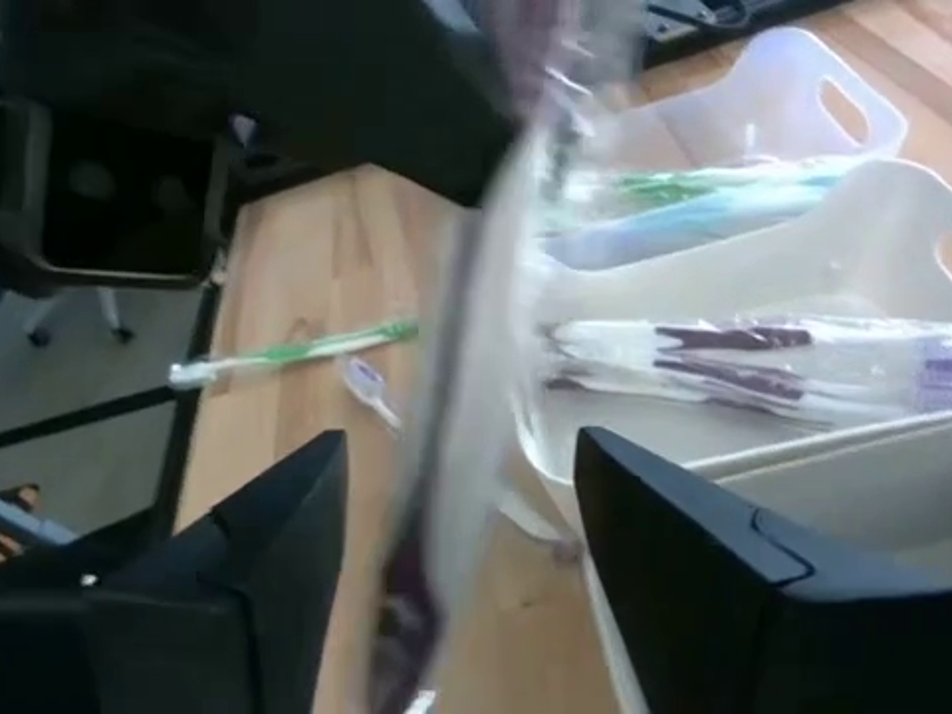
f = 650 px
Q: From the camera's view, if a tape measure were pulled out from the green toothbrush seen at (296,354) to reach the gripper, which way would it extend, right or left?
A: right
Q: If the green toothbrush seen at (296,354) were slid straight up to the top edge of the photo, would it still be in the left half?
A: yes
